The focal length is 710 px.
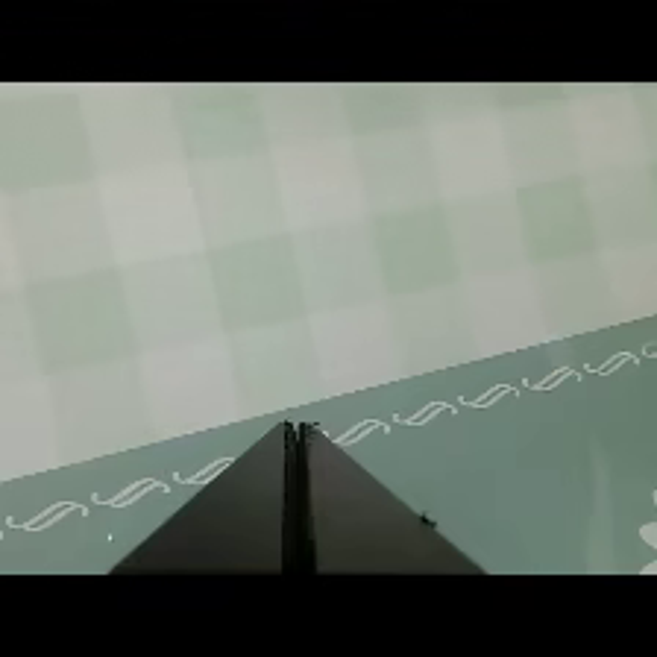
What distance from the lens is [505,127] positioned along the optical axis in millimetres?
356

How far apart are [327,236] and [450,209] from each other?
65 millimetres

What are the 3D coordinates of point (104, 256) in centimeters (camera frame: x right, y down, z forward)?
(-8.9, -3.7, 31.0)

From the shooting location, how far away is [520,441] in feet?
1.16

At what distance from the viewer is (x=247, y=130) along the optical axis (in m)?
0.33

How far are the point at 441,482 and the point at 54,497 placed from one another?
0.18 m

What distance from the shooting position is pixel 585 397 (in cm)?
36.2

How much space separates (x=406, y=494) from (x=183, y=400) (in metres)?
0.12

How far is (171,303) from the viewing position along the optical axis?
12.46 inches

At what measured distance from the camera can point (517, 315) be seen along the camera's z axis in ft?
1.17

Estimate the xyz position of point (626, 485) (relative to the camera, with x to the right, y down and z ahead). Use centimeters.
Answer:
(16.6, 7.5, 36.5)

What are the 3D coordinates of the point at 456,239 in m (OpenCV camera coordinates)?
(0.074, -0.050, 0.349)

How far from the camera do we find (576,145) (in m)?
0.36

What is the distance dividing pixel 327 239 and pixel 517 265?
100 millimetres

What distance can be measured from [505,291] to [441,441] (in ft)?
0.27

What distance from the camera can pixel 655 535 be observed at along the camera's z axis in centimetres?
36.8

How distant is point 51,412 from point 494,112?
0.26m

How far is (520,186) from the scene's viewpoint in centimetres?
35.7
